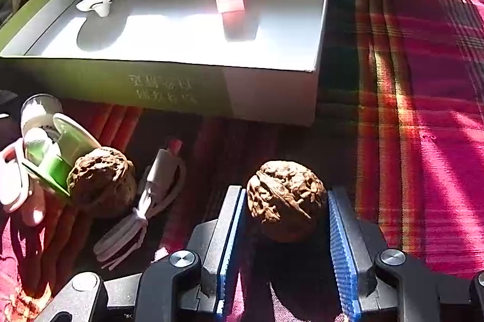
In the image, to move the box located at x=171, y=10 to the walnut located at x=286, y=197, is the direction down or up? Down.
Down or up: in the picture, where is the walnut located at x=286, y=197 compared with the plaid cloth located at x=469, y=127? Down.
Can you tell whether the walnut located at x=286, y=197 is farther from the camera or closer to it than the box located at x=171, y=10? Closer.
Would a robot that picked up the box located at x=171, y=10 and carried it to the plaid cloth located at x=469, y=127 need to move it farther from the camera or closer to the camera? Closer.
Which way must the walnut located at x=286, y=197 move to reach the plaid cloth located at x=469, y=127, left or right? Right.
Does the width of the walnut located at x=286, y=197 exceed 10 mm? Yes.
